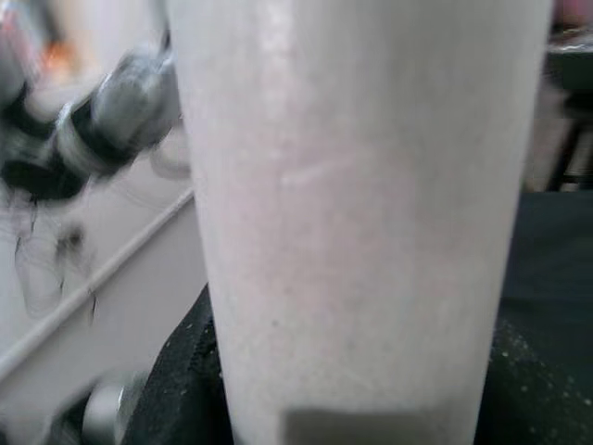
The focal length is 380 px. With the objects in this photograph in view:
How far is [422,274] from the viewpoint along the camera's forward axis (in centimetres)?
5.0

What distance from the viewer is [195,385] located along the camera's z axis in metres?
0.061

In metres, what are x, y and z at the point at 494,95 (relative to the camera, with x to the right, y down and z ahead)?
(0.024, -0.015, 0.045)

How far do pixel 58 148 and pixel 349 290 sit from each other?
0.367m

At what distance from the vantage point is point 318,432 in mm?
55

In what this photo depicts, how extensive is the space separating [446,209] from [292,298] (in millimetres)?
23

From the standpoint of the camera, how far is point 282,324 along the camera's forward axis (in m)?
0.052

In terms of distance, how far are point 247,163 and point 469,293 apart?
3.6cm

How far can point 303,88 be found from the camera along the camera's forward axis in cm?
4.3

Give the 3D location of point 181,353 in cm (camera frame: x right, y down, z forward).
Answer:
(-2.0, 2.3, 6.5)

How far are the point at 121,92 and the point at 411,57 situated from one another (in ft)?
1.046

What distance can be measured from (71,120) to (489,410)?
0.369 meters

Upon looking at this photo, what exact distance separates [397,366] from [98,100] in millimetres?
342

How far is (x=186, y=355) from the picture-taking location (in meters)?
0.064

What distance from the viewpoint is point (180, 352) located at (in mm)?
65

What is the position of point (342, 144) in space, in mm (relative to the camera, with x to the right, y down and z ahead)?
(5, -9, 44)

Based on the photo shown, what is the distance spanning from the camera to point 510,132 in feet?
0.155

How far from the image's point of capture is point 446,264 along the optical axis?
0.050 metres
